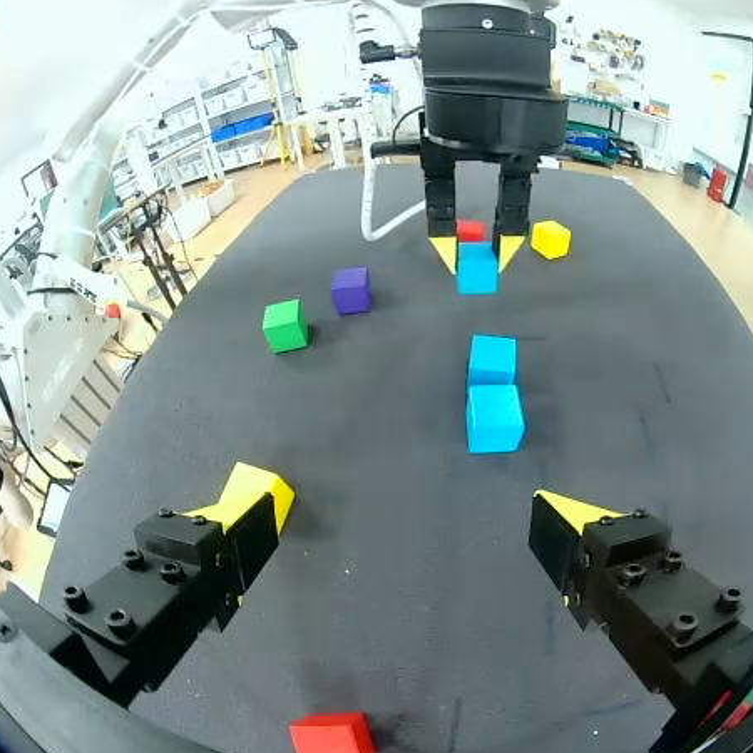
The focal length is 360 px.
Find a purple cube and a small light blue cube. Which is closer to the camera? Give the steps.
Purple cube: pixel (350, 285), depth ≈ 28.8 cm
Small light blue cube: pixel (477, 263), depth ≈ 25.2 cm
Compare the depths: 25.2 < 28.8
Closer: small light blue cube
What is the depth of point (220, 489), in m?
0.20
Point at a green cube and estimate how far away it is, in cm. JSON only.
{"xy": [283, 318], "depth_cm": 26.5}
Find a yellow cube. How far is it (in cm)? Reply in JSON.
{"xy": [551, 238], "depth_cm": 33.6}
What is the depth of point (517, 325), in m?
0.28
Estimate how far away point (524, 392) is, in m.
0.24
